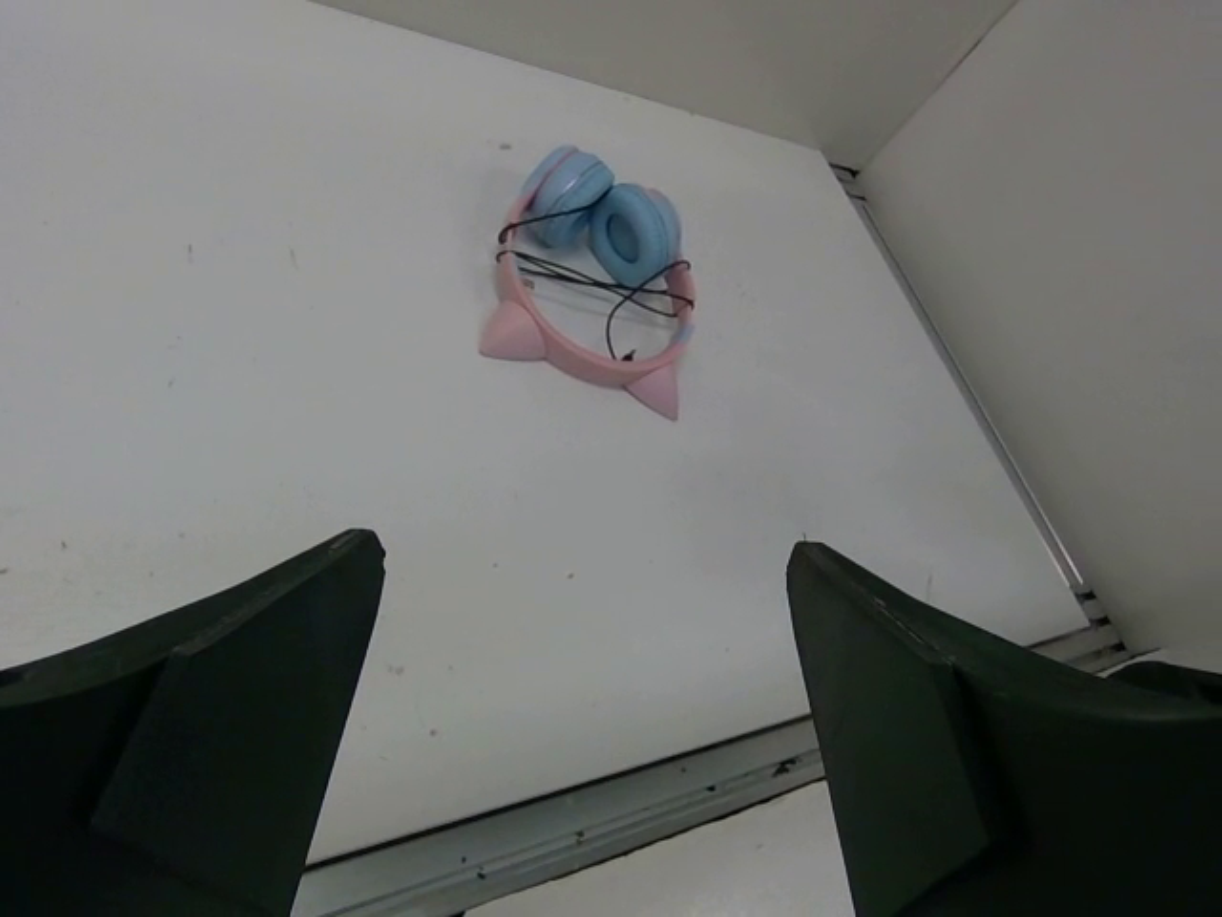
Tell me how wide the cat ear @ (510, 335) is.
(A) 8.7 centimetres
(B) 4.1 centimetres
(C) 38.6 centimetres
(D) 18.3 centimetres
B

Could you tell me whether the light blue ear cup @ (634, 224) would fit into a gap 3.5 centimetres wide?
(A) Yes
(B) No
B

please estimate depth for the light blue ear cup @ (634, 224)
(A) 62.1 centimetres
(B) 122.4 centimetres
A

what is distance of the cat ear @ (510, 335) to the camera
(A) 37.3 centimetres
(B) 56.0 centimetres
B

